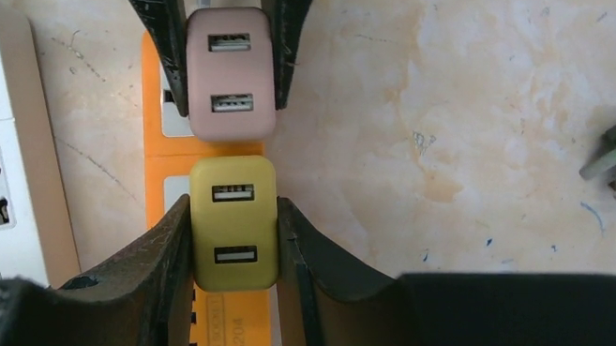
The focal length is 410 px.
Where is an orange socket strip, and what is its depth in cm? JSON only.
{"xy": [229, 331], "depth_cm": 16.3}
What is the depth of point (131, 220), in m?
0.193
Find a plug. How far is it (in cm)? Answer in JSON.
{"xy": [229, 45], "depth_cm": 12.1}
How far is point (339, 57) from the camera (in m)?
0.201
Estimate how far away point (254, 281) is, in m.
0.118
